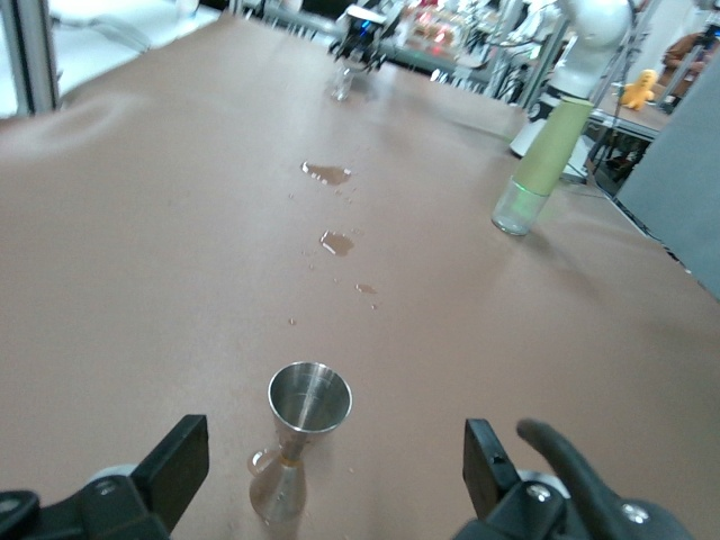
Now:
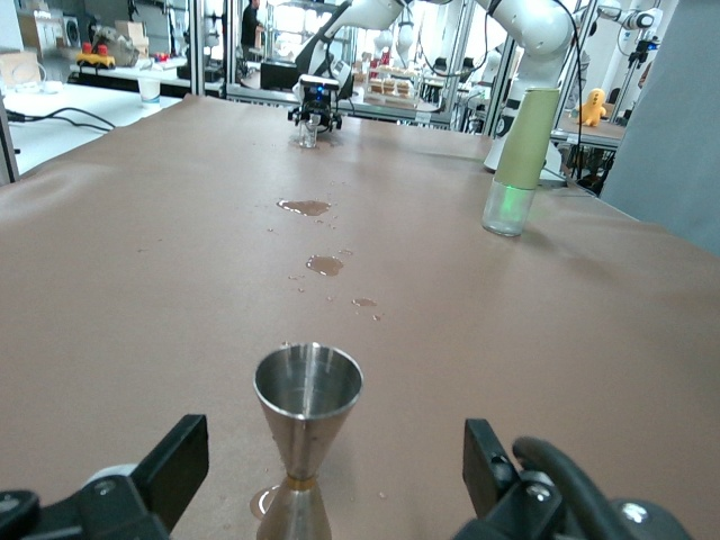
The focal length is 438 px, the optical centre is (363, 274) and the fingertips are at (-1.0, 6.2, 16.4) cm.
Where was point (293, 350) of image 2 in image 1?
[301, 366]
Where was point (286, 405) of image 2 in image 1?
[288, 406]
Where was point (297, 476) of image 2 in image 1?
[288, 457]
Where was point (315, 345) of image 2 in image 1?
[321, 366]
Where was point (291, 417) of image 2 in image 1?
[290, 427]
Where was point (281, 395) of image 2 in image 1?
[286, 397]
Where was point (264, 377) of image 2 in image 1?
[277, 388]
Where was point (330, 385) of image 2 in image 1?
[327, 396]
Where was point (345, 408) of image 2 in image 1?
[336, 425]
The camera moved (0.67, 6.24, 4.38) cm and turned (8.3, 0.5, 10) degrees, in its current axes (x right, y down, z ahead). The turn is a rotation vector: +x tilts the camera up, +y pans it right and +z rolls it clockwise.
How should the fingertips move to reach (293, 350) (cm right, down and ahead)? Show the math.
In image 1: (301, 366)
Lens distortion: small
With the camera's turn undone = (301, 366) rotated by (-8.3, -0.5, -10) degrees = (318, 445)
Parallax in y = 445 - 350 = 95 px
Pixels from centre = 445 - 274 = 171 px
Depth = (focal length × move down - pixels from centre × move ahead) / parallax = (438 × 6.24 - 171 × 4.38) / 95 = (2733.12 - 748.98) / 95 = 1984.14 / 95 = 20.9 cm
Right of the camera = (x - centre x) × depth / focal length = (293 - 363) × 20.9 / 438 = -3.3 cm
Down from the camera = (y - centre y) × depth / focal length = (350 - 274) × 20.9 / 438 = 3.6 cm
Offset = (right, down, depth) - fingertips = (-3.3, 3.6, 20.9) - (-1.0, 6.2, 16.4) = (-2.3, -2.6, 4.5) cm
If I closed now, would that point be between the fingertips? no
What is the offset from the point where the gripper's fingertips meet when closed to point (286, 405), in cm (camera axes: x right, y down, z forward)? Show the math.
In image 1: (288, 406)
Lens distortion: small
With the camera's turn undone = (288, 406) rotated by (-8.3, -0.5, -10) degrees = (311, 491)
Parallax in y = 491 - 405 = 86 px
Pixels from centre = 491 - 274 = 217 px
Depth = (focal length × move down - pixels from centre × move ahead) / parallax = (438 × 6.24 - 217 × 4.38) / 86 = (2733.12 - 950.46) / 86 = 1782.66 / 86 = 20.7 cm
Right of the camera = (x - centre x) × depth / focal length = (286 - 363) × 20.7 / 438 = -3.6 cm
Down from the camera = (y - centre y) × depth / focal length = (405 - 274) × 20.7 / 438 = 6.2 cm
Offset = (right, down, depth) - fingertips = (-3.6, 6.2, 20.7) - (-1.0, 6.2, 16.4) = (-2.6, 0.0, 4.3) cm
If I closed now, would that point be between the fingertips? no
